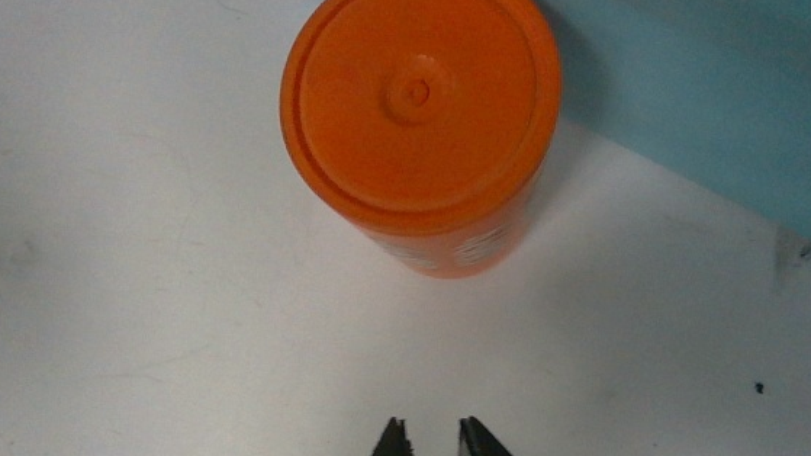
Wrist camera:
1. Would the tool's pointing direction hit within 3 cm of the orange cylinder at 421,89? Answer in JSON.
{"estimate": false}
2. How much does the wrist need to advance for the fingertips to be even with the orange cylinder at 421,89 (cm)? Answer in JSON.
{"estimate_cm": 2.9}
